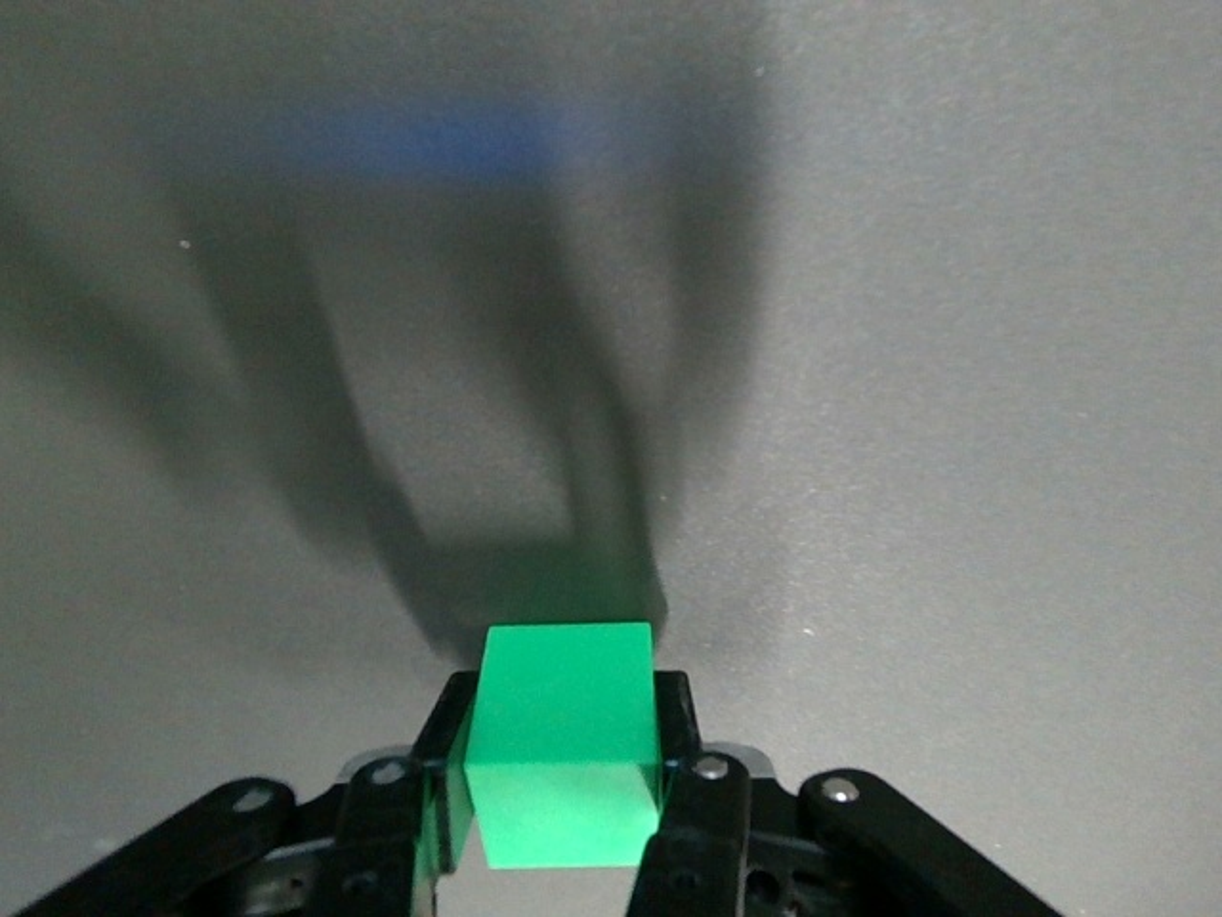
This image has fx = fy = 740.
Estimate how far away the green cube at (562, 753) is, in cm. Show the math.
Real size ≈ 4.6 cm
Edge pixels: (560, 624), (565, 865)
Apparent size = √((565 - 560)² + (865 - 624)²) = 241 px
Depth = focal length × real size / apparent size = 740 × 4.6 / 241 = 14.1 cm
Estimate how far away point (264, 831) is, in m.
0.10
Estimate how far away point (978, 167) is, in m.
0.11
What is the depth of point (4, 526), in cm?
13.9
